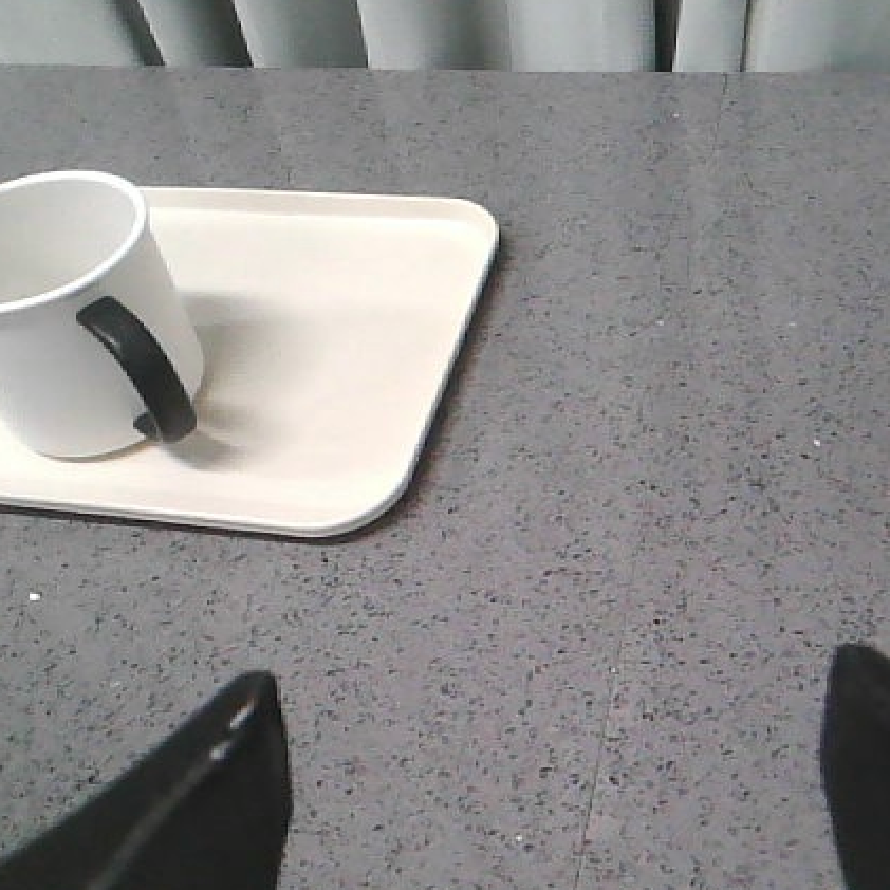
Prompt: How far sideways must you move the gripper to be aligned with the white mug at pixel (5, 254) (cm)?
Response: left 23.2 centimeters

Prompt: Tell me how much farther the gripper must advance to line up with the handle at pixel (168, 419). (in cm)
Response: 28.1 centimeters

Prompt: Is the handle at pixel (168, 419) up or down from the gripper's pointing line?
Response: down

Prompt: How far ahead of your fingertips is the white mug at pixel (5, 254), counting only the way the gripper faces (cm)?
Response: 34.3 centimeters

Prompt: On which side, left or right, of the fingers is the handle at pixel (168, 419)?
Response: left

